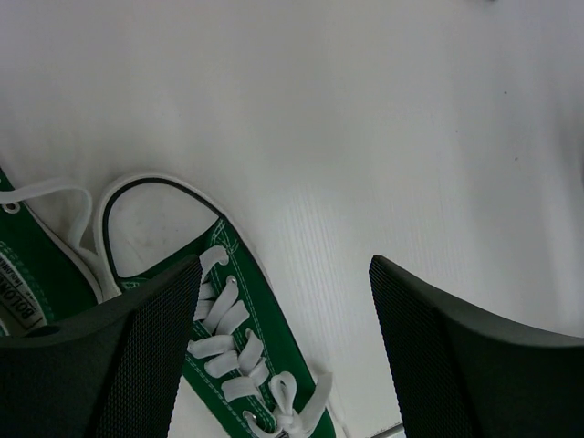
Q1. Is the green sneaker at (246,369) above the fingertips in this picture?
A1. No

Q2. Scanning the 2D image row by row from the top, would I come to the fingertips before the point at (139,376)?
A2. Yes

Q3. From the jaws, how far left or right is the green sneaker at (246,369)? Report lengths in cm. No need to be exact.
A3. Left: 2cm

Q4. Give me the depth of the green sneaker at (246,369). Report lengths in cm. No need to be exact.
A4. 20cm

